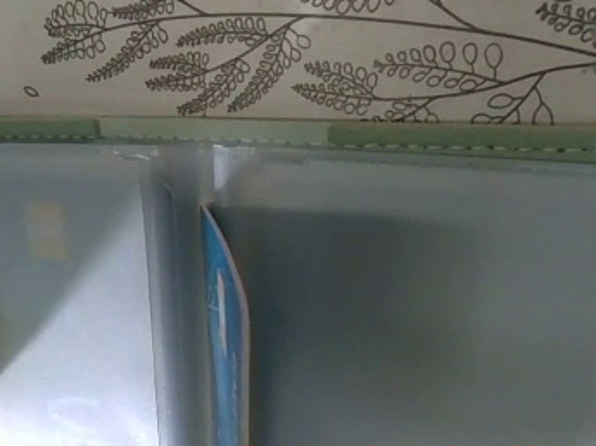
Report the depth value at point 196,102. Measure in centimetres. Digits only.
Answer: 11.7
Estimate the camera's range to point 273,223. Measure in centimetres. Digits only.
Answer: 11.5
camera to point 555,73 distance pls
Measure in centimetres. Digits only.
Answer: 9.9
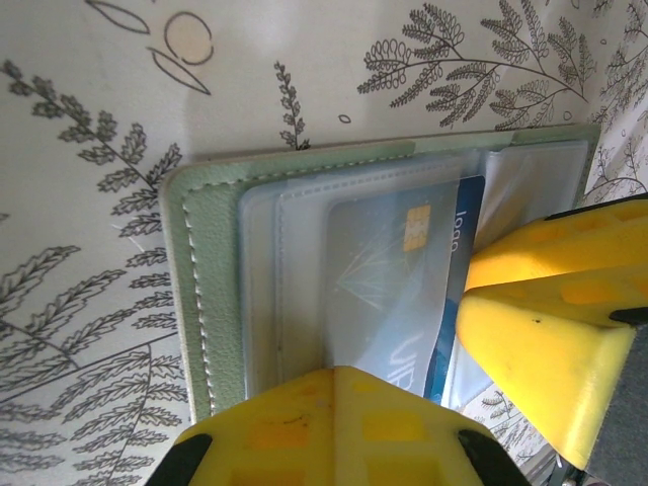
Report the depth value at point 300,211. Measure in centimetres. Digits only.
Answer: 7.8
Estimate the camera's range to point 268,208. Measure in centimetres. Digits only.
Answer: 7.3
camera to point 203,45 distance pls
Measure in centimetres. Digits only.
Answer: 6.1
